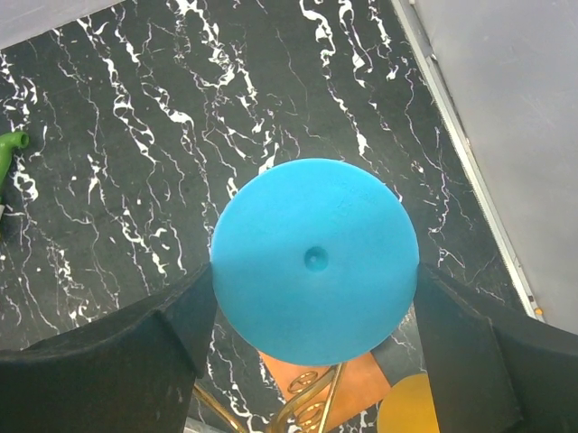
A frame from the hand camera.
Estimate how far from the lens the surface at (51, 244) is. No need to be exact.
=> 53 cm.
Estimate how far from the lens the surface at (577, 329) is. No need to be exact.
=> 43 cm.
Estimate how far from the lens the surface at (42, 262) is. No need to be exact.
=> 53 cm.
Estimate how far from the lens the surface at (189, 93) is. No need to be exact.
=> 53 cm.
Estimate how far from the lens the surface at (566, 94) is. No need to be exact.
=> 30 cm.
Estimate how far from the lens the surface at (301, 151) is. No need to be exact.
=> 51 cm.
